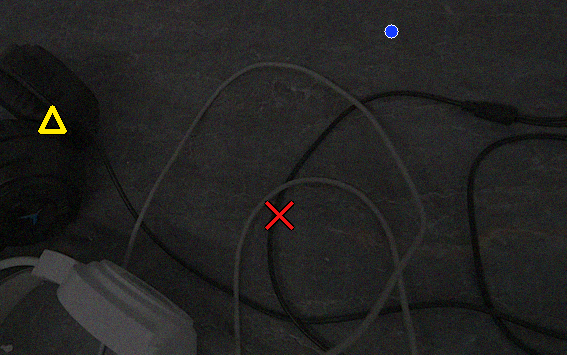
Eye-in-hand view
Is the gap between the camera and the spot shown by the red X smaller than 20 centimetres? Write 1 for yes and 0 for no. 0
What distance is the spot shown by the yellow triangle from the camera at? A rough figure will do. 28 centimetres
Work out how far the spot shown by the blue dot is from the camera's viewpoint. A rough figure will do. 40 centimetres
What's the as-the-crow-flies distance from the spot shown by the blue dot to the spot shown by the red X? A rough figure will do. 19 centimetres
